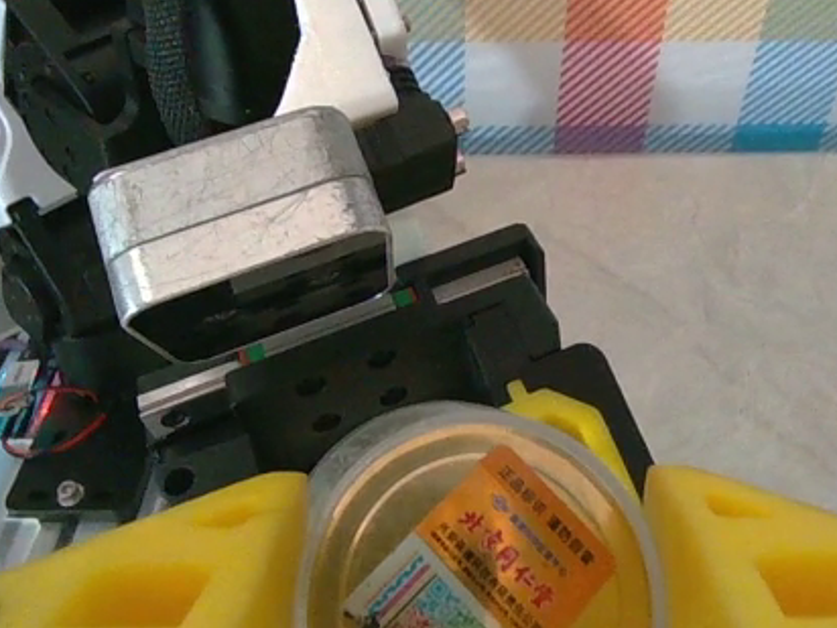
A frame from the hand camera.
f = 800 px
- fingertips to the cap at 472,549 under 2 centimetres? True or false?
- True
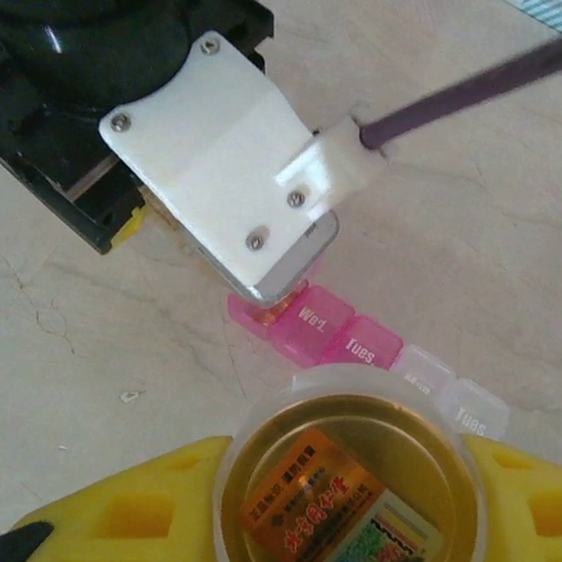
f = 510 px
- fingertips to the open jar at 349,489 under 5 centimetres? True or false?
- True
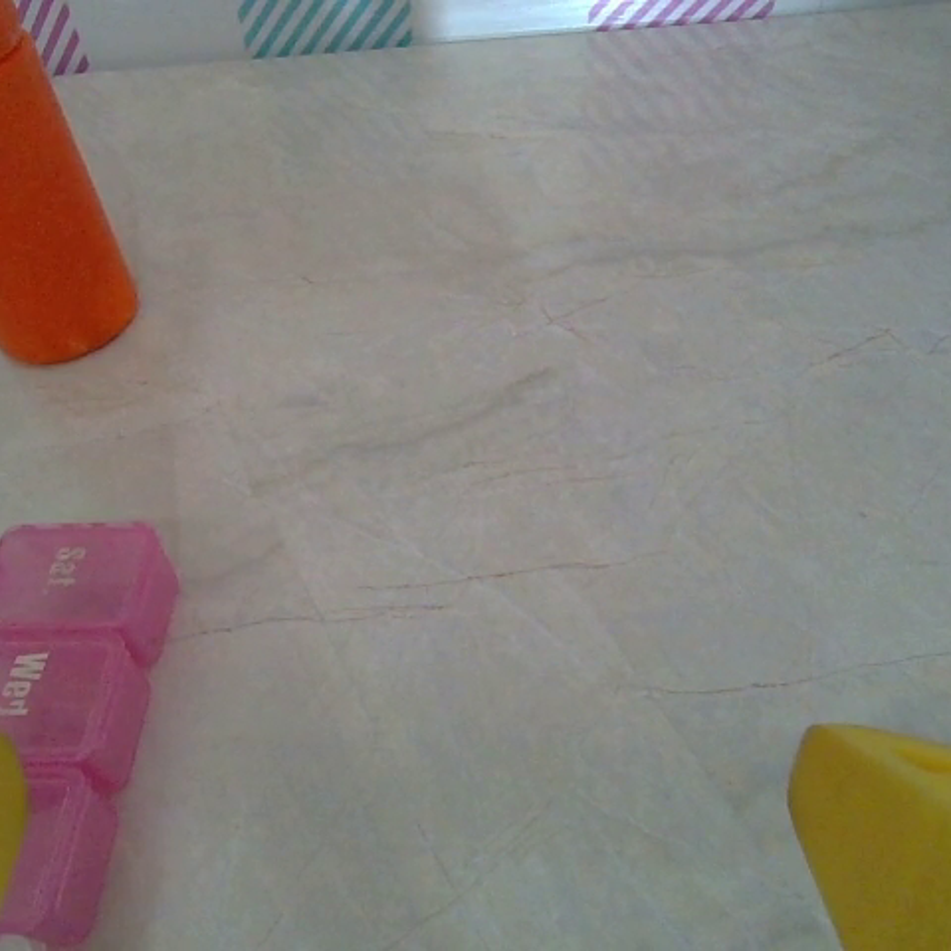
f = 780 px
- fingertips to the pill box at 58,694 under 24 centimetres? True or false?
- True
